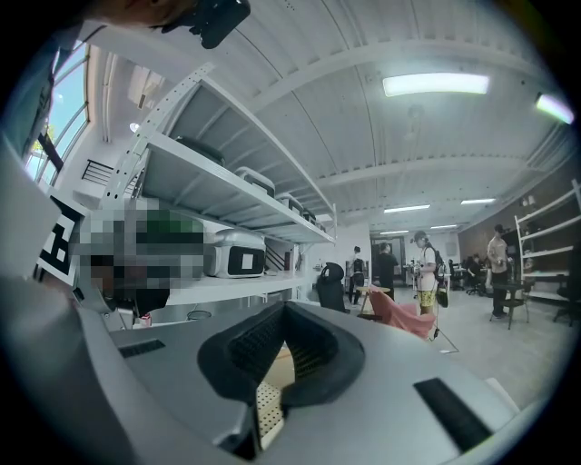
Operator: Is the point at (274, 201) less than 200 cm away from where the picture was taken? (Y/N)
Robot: Y.
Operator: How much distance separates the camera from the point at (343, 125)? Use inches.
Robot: It's 57.6 in away.
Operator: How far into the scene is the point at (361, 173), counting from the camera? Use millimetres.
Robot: Roughly 2243 mm from the viewpoint.
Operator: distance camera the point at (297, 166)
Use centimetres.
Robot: 95.8 cm from the camera.
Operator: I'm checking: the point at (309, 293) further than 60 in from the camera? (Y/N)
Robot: Y.
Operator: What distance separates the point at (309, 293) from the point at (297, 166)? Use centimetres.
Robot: About 177.2 cm, straight-line.
